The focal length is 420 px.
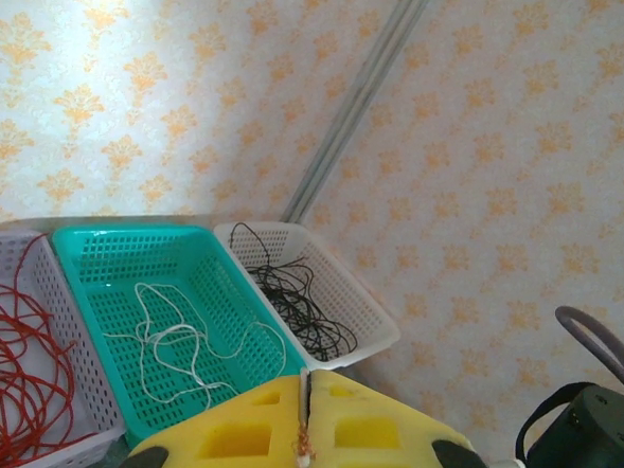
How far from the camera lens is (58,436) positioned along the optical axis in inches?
18.27

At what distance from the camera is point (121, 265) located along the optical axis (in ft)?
2.214

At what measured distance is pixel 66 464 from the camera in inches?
16.43

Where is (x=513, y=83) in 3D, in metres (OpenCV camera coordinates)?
(0.321, -0.241, 0.668)

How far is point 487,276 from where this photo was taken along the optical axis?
712 millimetres

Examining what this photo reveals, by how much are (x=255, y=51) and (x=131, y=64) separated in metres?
0.188

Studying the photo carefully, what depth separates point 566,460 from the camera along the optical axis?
230 millimetres

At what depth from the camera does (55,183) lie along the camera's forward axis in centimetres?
56.8

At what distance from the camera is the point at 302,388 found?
0.081 metres

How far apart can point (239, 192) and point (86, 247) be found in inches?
11.91

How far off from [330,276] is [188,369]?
374mm

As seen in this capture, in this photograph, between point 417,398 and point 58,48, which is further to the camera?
point 417,398

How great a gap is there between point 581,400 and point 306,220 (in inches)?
29.69

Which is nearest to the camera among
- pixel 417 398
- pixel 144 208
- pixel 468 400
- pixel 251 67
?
pixel 251 67

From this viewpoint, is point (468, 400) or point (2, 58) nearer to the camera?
point (2, 58)

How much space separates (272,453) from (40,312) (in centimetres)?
62.8

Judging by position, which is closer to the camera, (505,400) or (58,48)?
(58,48)

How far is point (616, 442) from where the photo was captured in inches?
8.38

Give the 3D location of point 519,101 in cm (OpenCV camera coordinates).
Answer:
(32.9, -21.1, 66.3)

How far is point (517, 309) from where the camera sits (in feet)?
2.244

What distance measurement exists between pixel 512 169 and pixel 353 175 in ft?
1.016

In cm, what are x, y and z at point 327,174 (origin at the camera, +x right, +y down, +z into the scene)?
(3.4, -13.0, 90.7)

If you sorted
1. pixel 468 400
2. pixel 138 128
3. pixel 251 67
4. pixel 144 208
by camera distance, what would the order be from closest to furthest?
pixel 138 128 → pixel 251 67 → pixel 144 208 → pixel 468 400
